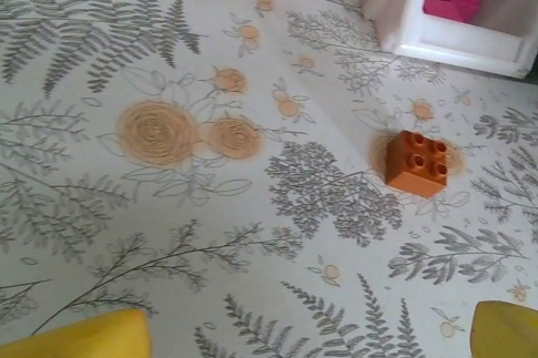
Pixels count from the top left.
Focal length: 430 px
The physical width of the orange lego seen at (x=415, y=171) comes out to 3.5 cm.
